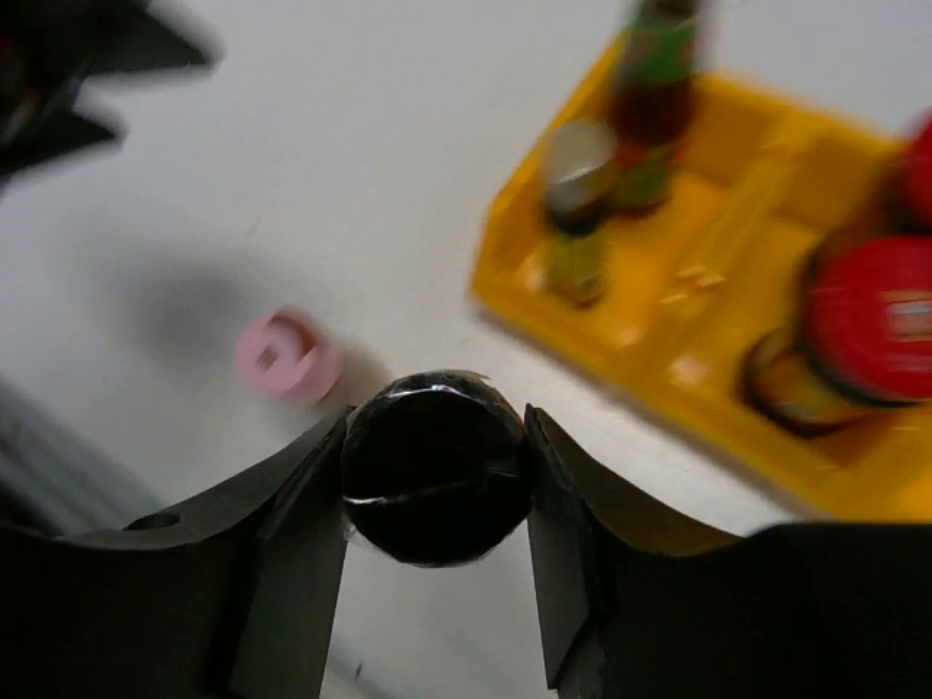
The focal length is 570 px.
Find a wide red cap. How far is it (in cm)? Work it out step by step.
Position in the image: (868, 312)
Opposite edges: (869, 243), (869, 392)
Apparent span = 392 - 243 = 149 px
Physical span ~ 6.0 cm
Distance from the camera = focal length * physical span / apparent span = 570 * 6.0 / 149 = 23.0 cm
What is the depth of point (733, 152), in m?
0.354
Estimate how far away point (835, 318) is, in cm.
22.1
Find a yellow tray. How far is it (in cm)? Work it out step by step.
Position in the image: (704, 273)
Opposite edges: (675, 421), (853, 125)
Apparent span = sqrt((853 - 675)**2 + (421 - 125)**2) = 345 px
Physical span ~ 18.3 cm
Distance from the camera = focal length * physical span / apparent span = 570 * 18.3 / 345 = 30.2 cm
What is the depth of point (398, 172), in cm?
43.6
